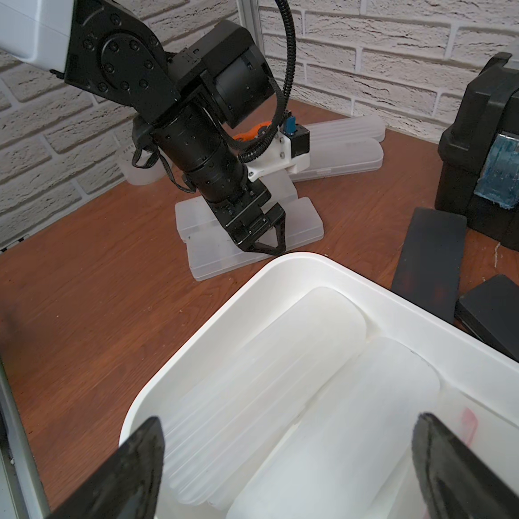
Along the direction of approach, how far does the smooth case at (x=342, y=424) lie ahead of the tips? In millimetres, please.
The along-axis distance from the fingertips to the smooth case at (x=342, y=424) works out to 122 mm.
Along the direction of approach, how far does the ribbed case at (x=272, y=360) lie ahead of the tips? In millimetres, please.
The along-axis distance from the fingertips to the ribbed case at (x=272, y=360) works out to 166 mm.
Need the left-right offset of the ribbed case at (x=272, y=360) wrt the fingertips. In millimetres, please.
The side-to-side move that centers the gripper on the ribbed case at (x=272, y=360) is 21 mm left.
On which side, left or right, of the fingers is the smooth case at (x=342, y=424)?
In the photo, the smooth case at (x=342, y=424) is found to the right of the gripper.
